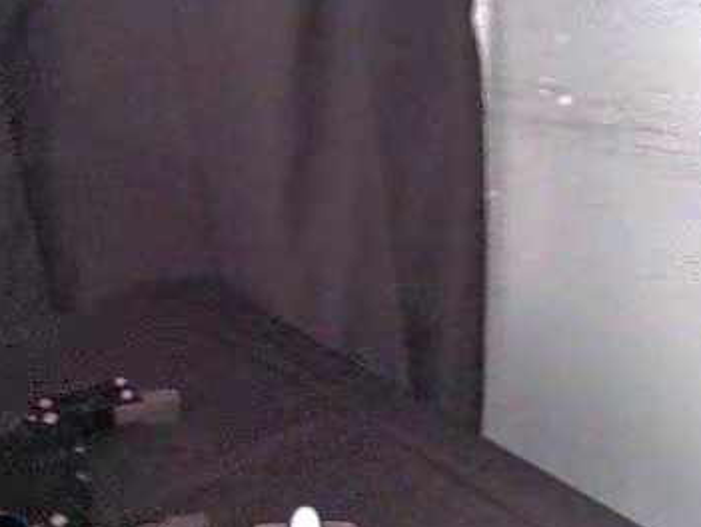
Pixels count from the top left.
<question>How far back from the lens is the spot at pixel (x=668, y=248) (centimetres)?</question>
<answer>77.0</answer>
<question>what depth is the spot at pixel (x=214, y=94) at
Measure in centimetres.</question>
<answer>81.0</answer>
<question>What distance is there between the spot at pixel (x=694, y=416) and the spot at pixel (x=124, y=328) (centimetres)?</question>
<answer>55.9</answer>
